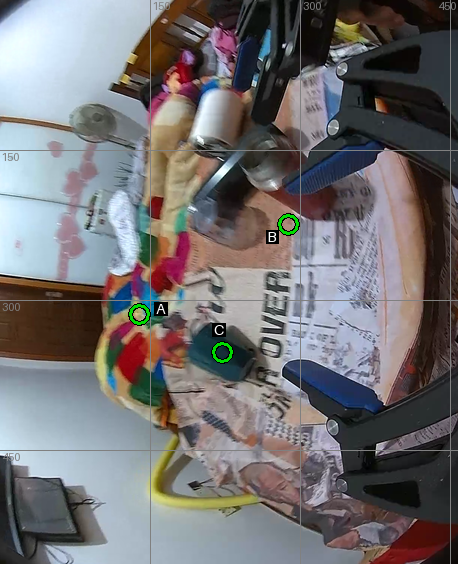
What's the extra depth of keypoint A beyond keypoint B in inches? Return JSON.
{"estimate_in": 21.7}
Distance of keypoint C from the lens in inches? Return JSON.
{"estimate_in": 12.4}
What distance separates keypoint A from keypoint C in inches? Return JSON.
{"estimate_in": 25.5}
